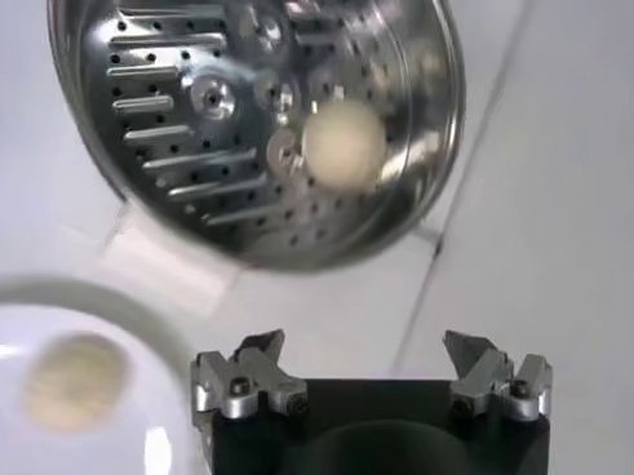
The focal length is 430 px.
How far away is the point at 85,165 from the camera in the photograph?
442 mm

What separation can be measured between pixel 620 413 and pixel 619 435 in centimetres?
3.8

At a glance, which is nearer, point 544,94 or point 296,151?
point 296,151

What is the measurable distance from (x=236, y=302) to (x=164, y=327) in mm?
80

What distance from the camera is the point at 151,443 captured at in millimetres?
445

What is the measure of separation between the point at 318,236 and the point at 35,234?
272 mm

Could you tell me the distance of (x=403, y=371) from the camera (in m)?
0.58

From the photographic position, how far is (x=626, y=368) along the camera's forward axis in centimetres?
74.0

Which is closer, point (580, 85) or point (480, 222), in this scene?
point (480, 222)

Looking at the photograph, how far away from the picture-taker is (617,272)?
73.7cm

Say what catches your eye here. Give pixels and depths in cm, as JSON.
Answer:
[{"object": "basket", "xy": [187, 118], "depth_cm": 33.7}, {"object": "blurred bun", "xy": [76, 378], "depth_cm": 42.0}]

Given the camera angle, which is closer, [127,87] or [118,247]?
[118,247]

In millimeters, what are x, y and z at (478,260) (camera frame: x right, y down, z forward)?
(240, 34, 621)

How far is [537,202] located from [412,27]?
1.366 ft

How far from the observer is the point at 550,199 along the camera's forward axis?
0.68 m

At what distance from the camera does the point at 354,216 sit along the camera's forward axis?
0.39m

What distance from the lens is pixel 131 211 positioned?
275 mm

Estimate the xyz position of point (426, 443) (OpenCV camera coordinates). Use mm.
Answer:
(34, 63, 128)
